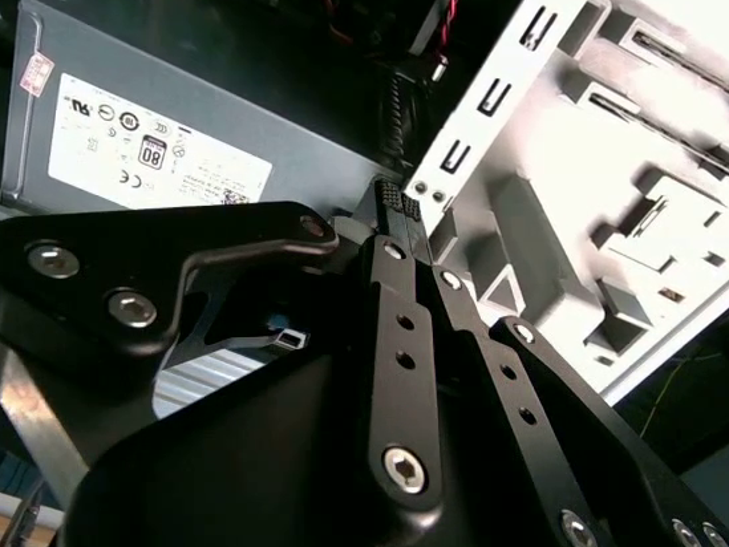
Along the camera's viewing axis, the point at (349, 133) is 8.0 inches out.
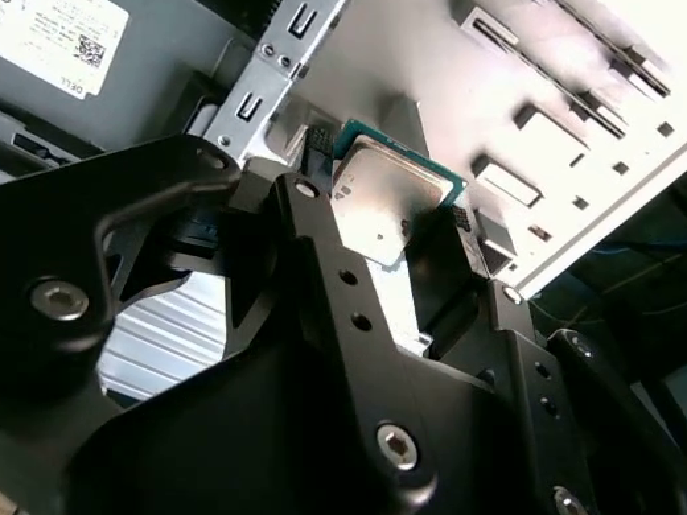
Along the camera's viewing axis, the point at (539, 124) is 14.5 inches out.
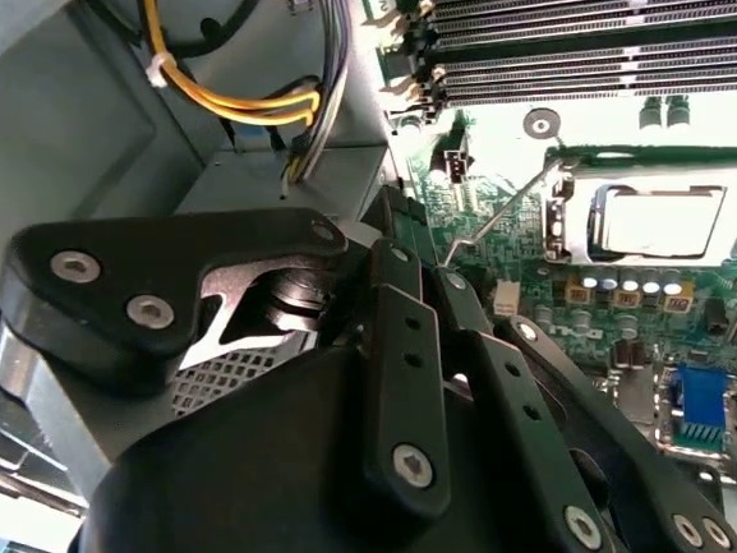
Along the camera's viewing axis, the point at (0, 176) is 6.1 inches out.
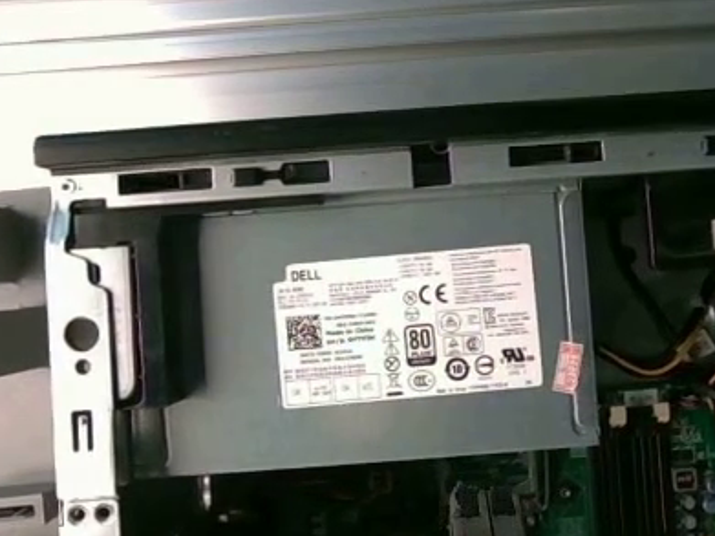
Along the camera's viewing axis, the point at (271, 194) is 8.3 inches out.
